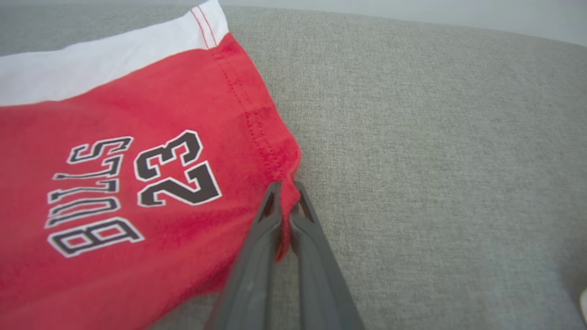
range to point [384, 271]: 9.2 cm
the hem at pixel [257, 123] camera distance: 10.8 cm
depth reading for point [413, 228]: 9.9 cm
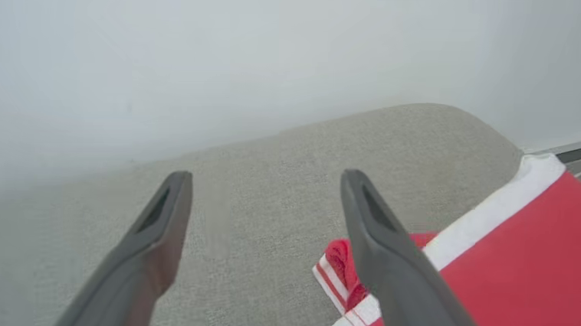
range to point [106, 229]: 33.3 cm
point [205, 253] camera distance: 30.2 cm
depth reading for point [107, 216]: 34.7 cm
